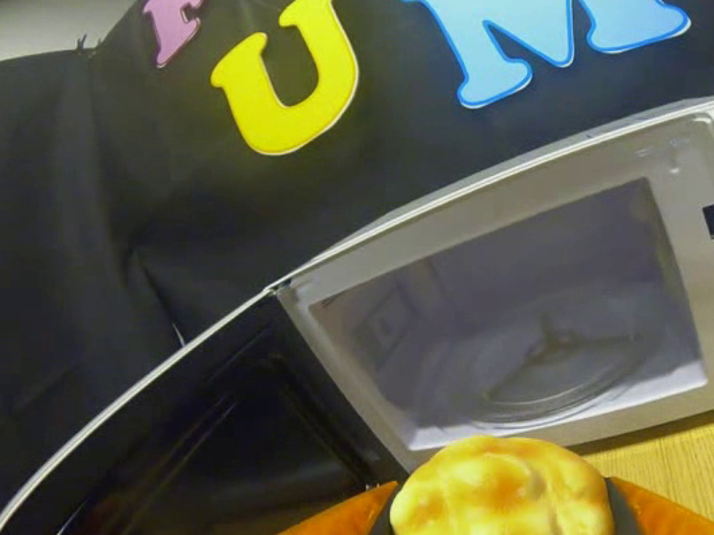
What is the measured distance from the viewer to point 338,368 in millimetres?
311

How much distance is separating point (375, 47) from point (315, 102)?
0.142 m

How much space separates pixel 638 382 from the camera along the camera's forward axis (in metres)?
0.261

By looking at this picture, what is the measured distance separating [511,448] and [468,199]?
149 millimetres

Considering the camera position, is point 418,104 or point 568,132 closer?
point 568,132

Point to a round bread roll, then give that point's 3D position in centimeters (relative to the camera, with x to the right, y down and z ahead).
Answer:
(503, 526), at (3.2, 7.5, 8.8)

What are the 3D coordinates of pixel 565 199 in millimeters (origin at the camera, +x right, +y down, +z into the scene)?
(99, -41, 196)

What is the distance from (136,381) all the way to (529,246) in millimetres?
880

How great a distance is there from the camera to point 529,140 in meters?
0.547

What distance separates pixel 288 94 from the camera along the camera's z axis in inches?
28.10

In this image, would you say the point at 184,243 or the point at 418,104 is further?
the point at 184,243

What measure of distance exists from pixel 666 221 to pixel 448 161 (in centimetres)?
46.6

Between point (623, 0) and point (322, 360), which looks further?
point (623, 0)

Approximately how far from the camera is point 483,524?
0.091 meters

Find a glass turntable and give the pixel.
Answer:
(561,359)

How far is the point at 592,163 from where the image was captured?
0.184m

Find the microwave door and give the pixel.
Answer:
(170, 446)

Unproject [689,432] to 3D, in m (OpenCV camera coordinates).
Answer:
(0.235, 0.138, 0.232)

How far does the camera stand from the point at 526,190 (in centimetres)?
20.4

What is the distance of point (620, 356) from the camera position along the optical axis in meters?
0.312
